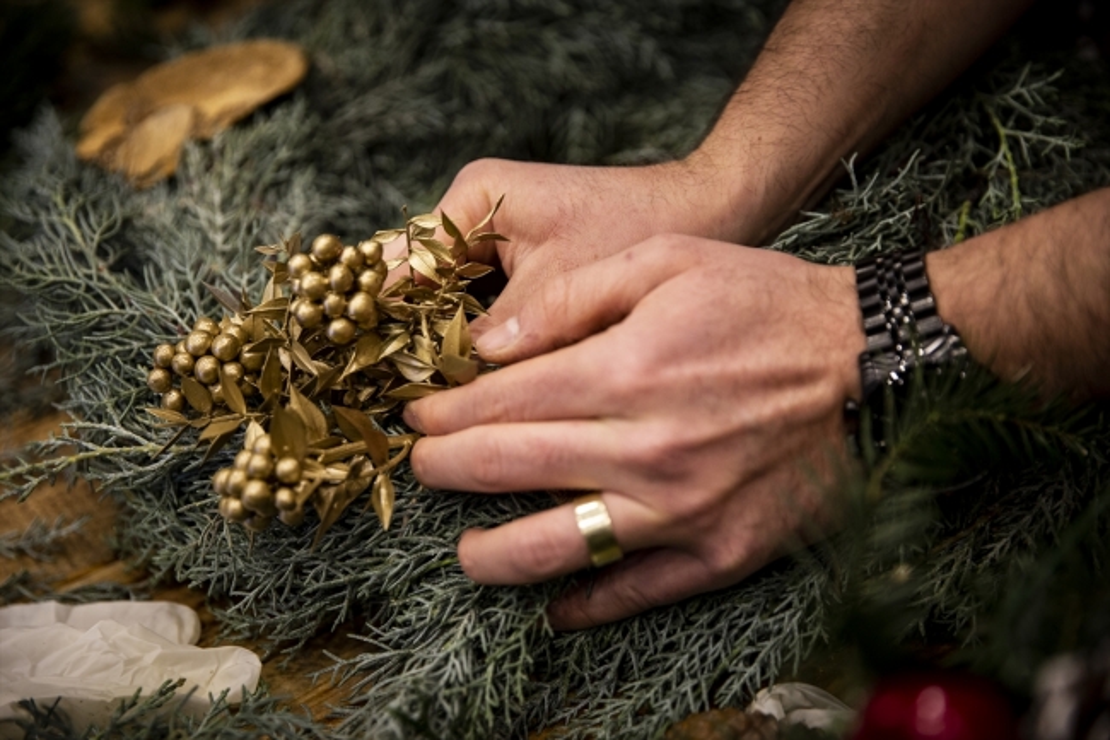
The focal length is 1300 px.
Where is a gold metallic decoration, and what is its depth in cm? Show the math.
Location: (325, 370)
Edge pixels: (212, 479), (499, 202)
Span in the image = sqrt((499 - 212)^2 + (479 - 202)^2) = 399 px
Physical span: about 13.3 cm
Depth = focal length * physical span / span in the image = 1300 * 13.3 / 399 = 43.3 cm
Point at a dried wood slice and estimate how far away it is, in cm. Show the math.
Location: (193, 89)
Edge pixels: (77, 142), (303, 52)
Span in the image = sqrt((303 - 77)^2 + (142 - 52)^2) = 243 px
Physical span: about 11.9 cm
Depth = focal length * physical span / span in the image = 1300 * 11.9 / 243 = 63.7 cm
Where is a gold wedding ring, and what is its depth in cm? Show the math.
Location: (596, 530)
Edge pixels: (584, 496), (608, 563)
Span in the image = sqrt((608 - 584)^2 + (563 - 496)^2) = 71 px
Physical span: about 2.2 cm
Depth = focal length * physical span / span in the image = 1300 * 2.2 / 71 = 40.3 cm
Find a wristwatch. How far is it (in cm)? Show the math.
Location: (900, 325)
Edge pixels: (885, 445), (897, 252)
Span in the image = sqrt((897 - 885)^2 + (445 - 252)^2) = 193 px
Physical span: about 6.2 cm
Depth = focal length * physical span / span in the image = 1300 * 6.2 / 193 = 41.8 cm
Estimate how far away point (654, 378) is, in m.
0.404
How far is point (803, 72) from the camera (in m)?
0.526
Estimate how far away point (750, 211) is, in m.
0.503
